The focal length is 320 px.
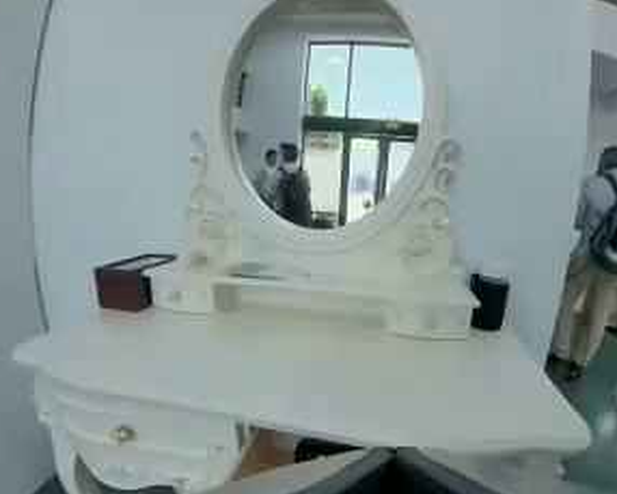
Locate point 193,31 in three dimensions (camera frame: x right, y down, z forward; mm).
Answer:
(-320, -564, 806)

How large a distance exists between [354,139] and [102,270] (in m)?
0.666

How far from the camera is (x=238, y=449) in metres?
0.439

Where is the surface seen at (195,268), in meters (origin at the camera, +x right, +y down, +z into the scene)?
(-0.268, 0.047, 0.779)

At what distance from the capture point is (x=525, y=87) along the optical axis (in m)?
0.629

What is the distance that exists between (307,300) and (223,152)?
405 millimetres

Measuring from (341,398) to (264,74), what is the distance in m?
0.740

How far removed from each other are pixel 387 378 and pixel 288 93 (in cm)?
66.9

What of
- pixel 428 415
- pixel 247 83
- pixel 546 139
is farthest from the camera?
pixel 247 83

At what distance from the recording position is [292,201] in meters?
0.798

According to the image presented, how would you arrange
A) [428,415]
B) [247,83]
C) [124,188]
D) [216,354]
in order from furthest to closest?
[124,188] > [247,83] > [216,354] > [428,415]

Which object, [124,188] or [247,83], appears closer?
[247,83]

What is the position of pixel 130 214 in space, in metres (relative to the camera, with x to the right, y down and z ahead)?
(-0.506, -0.098, 0.920)

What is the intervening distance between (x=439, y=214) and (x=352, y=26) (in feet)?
1.603

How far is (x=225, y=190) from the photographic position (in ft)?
2.629

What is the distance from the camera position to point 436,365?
499 mm

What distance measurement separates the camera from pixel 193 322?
69.6cm

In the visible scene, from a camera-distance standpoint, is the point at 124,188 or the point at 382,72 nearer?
the point at 382,72

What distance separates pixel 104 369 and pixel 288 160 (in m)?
0.573

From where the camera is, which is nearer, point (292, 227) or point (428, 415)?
point (428, 415)

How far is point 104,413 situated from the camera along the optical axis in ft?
1.550

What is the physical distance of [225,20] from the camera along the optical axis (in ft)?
2.555

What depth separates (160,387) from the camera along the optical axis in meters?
0.451
